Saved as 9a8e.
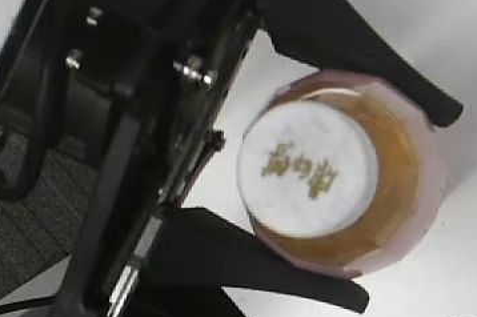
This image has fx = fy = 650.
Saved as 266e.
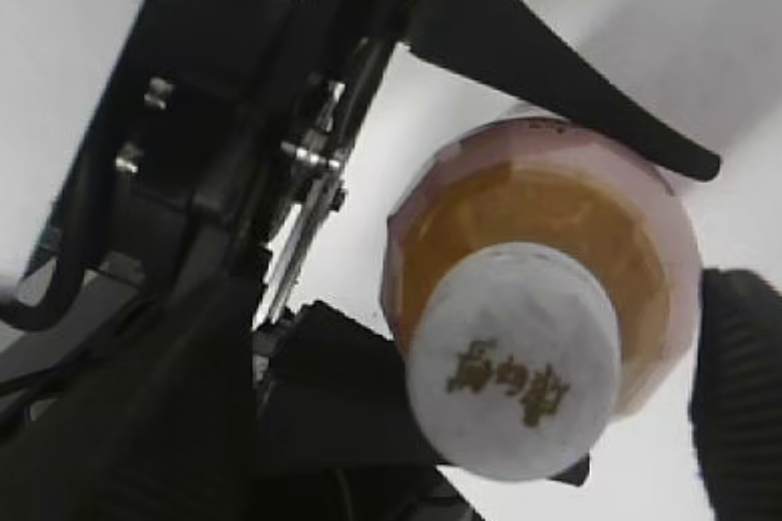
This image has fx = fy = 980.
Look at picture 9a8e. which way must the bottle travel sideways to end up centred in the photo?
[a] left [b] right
a

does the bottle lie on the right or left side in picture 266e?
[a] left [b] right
b

